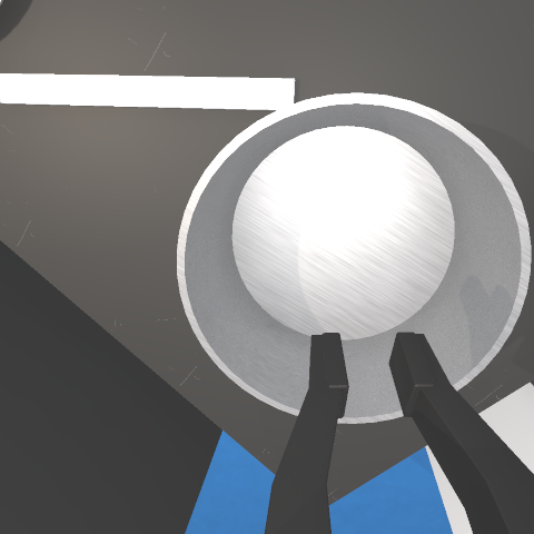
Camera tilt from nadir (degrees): 21
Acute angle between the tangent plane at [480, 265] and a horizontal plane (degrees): 85
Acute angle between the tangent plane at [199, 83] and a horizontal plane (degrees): 0
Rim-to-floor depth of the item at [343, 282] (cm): 8.4
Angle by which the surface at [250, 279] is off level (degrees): 1
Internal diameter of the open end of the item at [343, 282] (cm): 17.9
